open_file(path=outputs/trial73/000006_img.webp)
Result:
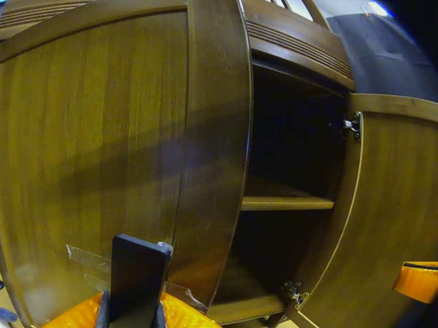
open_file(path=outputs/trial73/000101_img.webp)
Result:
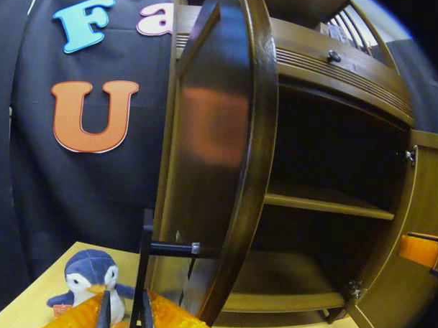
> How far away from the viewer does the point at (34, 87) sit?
56.0 centimeters
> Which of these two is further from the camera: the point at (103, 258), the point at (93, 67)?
the point at (93, 67)
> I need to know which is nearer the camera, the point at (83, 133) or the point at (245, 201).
the point at (245, 201)
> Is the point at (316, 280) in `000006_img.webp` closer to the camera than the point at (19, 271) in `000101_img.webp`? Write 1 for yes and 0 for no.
1
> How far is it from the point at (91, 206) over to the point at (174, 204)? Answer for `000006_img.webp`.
6.5 centimeters
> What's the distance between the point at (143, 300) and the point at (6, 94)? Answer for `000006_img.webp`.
23.2 centimeters
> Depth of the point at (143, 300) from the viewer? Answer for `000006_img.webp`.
9.7 centimeters
